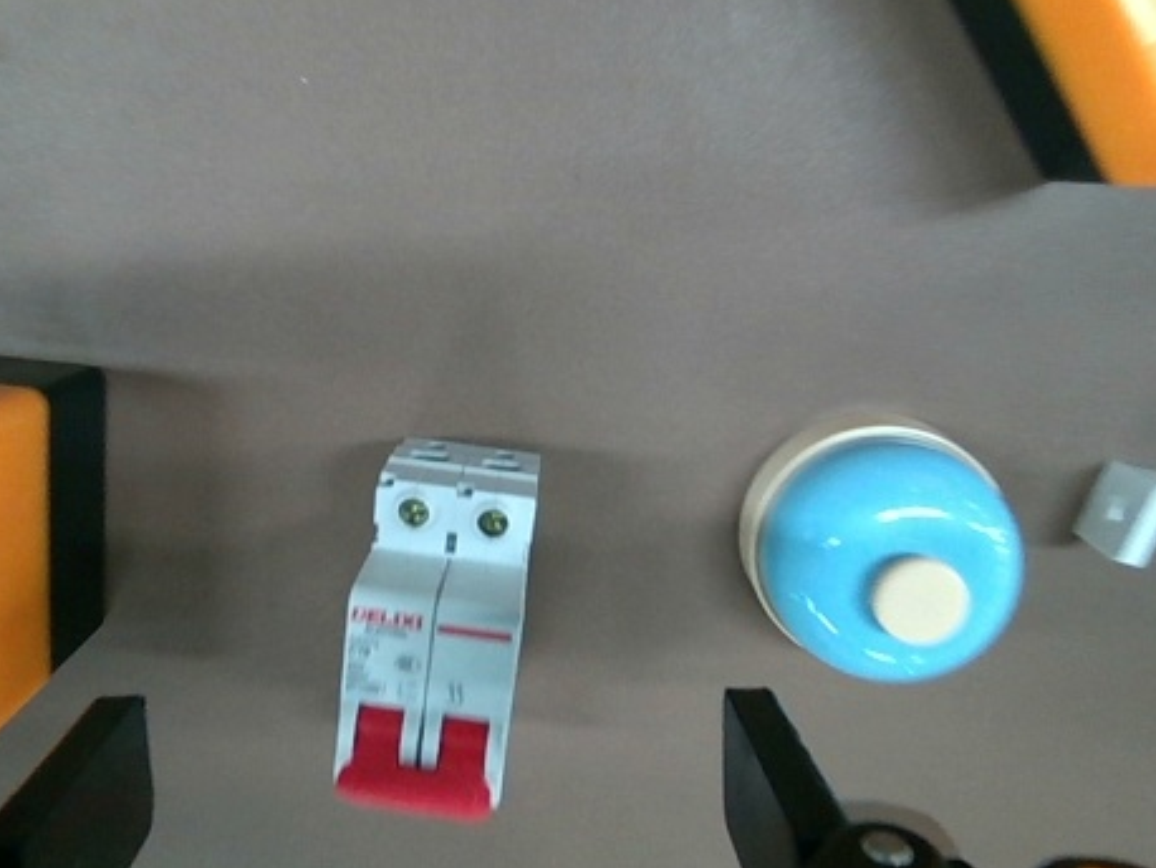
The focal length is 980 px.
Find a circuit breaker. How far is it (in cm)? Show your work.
Position in the image: (437, 624)
Edge pixels: (345, 616), (521, 638)
Span in pixels = sqrt((521 - 345)^2 + (638 - 616)^2) = 177 px
True span ≈ 3.6 cm
Depth = focal length * true span / span in pixels = 980 * 3.6 / 177 = 19.9 cm
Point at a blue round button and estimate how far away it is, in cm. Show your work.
Position in the image: (879, 558)
Edge pixels: (740, 552), (1023, 552)
Span in pixels = 1023 - 740 = 283 px
True span ≈ 6.3 cm
Depth = focal length * true span / span in pixels = 980 * 6.3 / 283 = 21.8 cm
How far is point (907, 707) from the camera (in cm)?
26.1
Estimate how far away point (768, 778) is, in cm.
12.2
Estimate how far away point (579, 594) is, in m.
0.26
